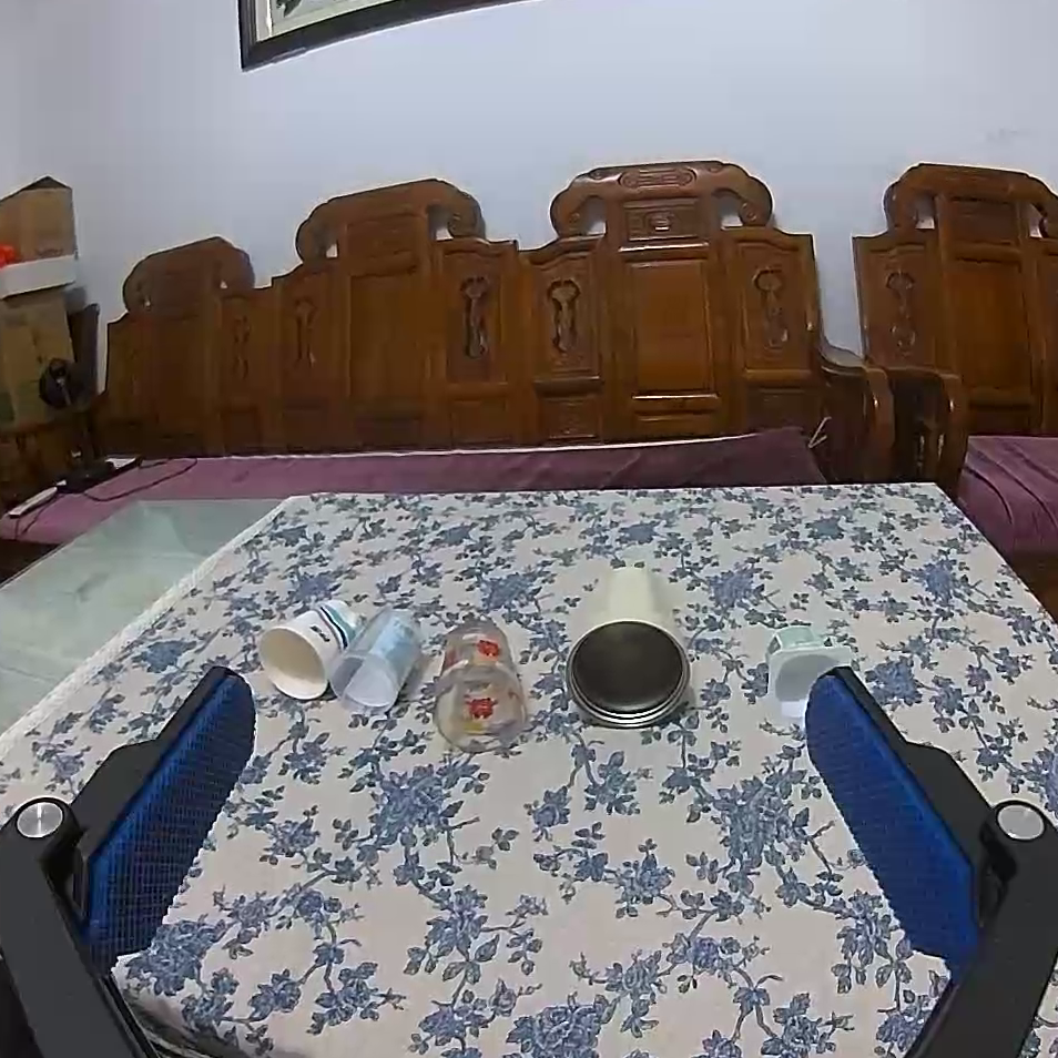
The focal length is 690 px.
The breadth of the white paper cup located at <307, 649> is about 0.063 m.
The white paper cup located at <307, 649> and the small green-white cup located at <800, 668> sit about 0.392 m from each other.
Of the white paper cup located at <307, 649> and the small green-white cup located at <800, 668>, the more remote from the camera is the white paper cup.
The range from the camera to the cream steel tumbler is 0.485 m.
